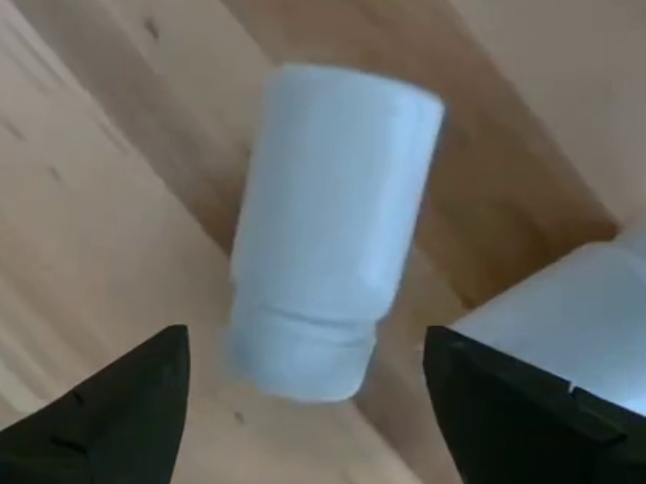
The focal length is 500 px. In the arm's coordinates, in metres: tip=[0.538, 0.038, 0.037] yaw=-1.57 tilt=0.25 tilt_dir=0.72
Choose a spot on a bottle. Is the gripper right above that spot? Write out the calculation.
Bottle: at (331, 226)
Where the gripper would land: (314, 343)
Offset right in the image ~ 0.003 m
Offset up in the image ~ 0.025 m
Image right, in the arm's axes = (cos(yaw), sin(yaw)) = (cos(-1.57), sin(-1.57)) = (0.001, -1.000)
Image up, in the arm's axes = (-sin(yaw), cos(yaw)) = (1.000, 0.001)
Move = offset right * image right + offset up * image up = 0.003 * (0.001, -1.000) + 0.025 * (1.000, 0.001) = (0.025, -0.003) m
Goal = tip + move = (0.538, 0.038) + (0.025, -0.003) = (0.563, 0.035) m
Length of the move = sqrt(0.025**2 + (-0.003)**2) = 0.025 m
Lined up (within 0.02 m)? 0.025 >= 0.02, so no
